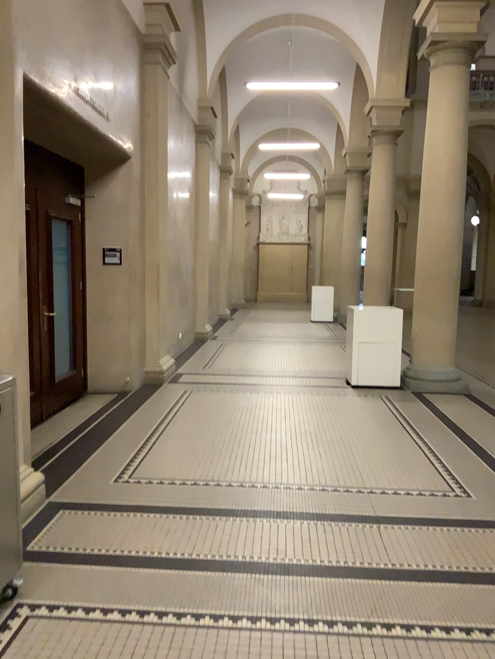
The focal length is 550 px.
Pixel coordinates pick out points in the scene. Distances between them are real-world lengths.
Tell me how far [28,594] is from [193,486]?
1.40 m

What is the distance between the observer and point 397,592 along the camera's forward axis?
244 centimetres

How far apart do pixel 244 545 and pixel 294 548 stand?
10.4 inches

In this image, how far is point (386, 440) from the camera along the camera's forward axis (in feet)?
15.6

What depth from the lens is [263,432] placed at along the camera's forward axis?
4926 millimetres

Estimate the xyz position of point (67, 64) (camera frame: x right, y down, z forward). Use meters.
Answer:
(-1.42, -2.06, 4.29)

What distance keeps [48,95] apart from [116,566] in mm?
3281

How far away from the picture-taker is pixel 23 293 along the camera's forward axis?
3305mm

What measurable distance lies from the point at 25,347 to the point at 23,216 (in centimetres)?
80

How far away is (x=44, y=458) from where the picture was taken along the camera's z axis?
421cm

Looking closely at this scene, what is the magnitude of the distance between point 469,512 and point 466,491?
0.25m

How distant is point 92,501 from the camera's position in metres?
3.42

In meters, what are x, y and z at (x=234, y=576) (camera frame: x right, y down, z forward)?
(-0.07, 1.18, 2.61)

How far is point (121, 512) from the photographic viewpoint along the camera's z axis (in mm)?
3291

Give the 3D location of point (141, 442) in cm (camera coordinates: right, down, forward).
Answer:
(-90, 97, 461)

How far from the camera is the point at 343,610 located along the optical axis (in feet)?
7.83

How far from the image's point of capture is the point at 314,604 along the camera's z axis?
2.41 meters
